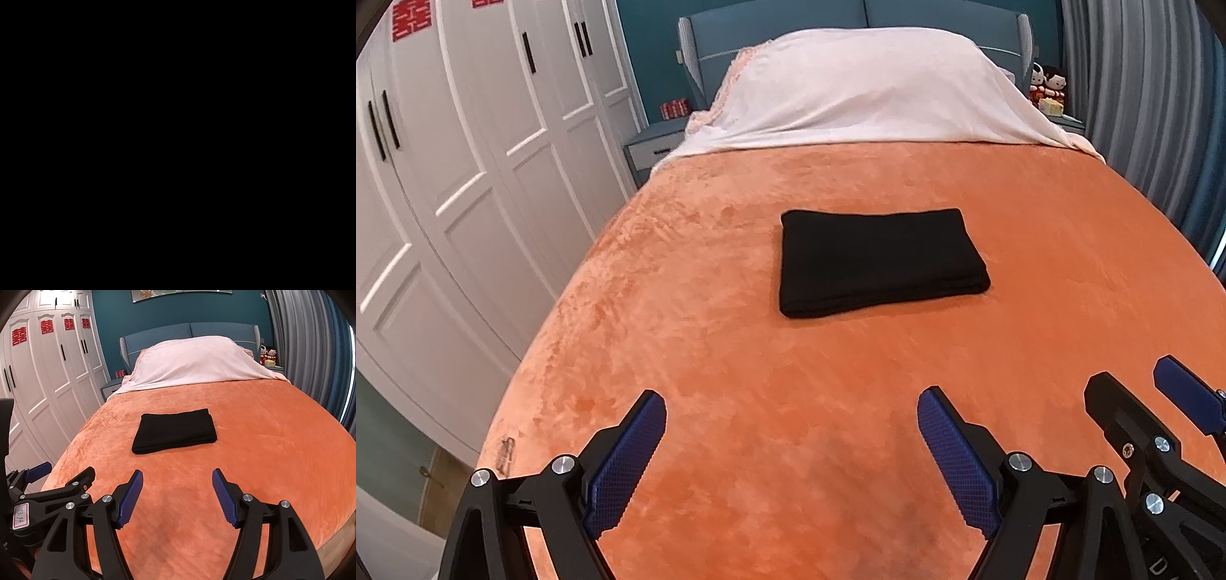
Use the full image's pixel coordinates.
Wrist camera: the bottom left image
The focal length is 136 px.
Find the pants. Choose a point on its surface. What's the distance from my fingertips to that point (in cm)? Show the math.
Where the fingertips would meet: pixel (178, 472), depth ≈ 12.9 cm
Pants: pixel (175, 431), depth ≈ 50.5 cm
Ahead = object depth - fingertip depth = 50.5 - 12.9 = 37.6 cm
Right of the fingertips ≈ -0.9 cm
Down from the fingertips ≈ -4.9 cm
Total distance = sqrt(ahead^2 + right^2 + down^2) = sqrt(37.6^2 + (-0.9)^2 + (-4.9)^2) = 37.9 cm
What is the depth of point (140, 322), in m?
1.373
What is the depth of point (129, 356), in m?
1.547
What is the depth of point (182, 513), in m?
0.294
